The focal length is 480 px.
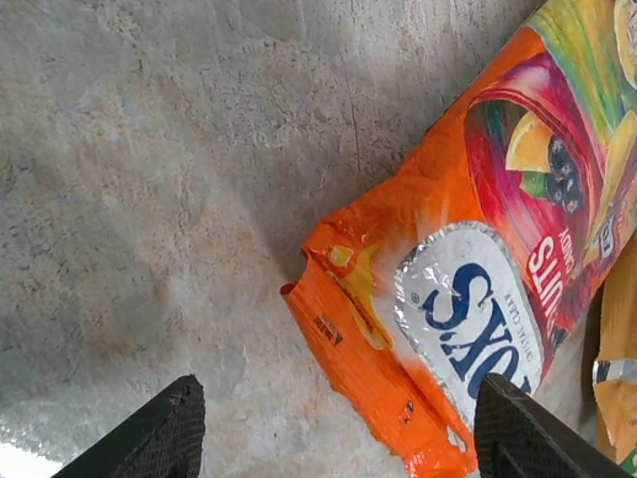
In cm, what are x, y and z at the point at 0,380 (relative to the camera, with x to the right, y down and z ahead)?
(-5.7, 2.5, 8.7)

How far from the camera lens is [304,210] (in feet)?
0.38

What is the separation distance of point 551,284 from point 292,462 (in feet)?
0.30

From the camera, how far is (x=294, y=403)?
0.444ft

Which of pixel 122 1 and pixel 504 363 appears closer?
pixel 122 1

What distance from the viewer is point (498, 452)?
0.08m

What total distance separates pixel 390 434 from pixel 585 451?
7.8cm

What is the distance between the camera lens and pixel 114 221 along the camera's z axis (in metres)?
0.09

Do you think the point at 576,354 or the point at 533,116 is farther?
the point at 576,354

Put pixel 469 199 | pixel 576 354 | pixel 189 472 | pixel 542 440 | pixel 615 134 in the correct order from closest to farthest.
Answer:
pixel 542 440 → pixel 189 472 → pixel 469 199 → pixel 615 134 → pixel 576 354

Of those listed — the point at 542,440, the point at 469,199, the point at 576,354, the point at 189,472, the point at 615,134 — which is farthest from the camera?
the point at 576,354

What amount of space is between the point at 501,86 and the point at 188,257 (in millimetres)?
85

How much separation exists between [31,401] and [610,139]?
0.16m

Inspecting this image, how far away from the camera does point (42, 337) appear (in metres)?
0.09

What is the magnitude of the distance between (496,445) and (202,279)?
0.218ft

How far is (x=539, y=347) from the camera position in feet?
0.49

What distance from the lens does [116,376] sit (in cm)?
10.1

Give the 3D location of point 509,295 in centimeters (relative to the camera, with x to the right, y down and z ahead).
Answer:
(5.1, 1.5, 12.8)

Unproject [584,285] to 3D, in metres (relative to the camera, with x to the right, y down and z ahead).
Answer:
(0.105, 0.018, 0.185)

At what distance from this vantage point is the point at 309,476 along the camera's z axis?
0.15 metres

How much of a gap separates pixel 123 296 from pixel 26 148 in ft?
0.11

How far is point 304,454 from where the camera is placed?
0.14m

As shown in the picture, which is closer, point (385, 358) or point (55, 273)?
point (55, 273)
